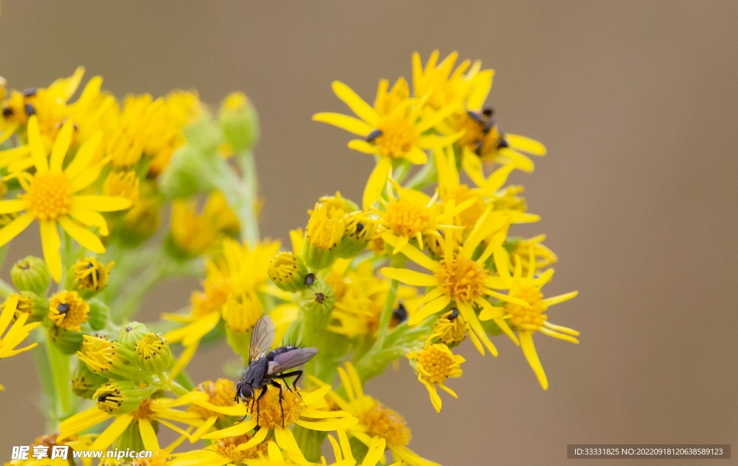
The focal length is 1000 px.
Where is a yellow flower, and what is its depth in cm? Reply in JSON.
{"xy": [292, 415], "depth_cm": 11.6}
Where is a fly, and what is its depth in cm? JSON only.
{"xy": [270, 366], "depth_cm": 11.5}
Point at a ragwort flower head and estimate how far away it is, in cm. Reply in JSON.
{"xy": [388, 130], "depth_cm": 13.7}
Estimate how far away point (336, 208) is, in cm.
12.4
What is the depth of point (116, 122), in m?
0.143
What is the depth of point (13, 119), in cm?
13.6
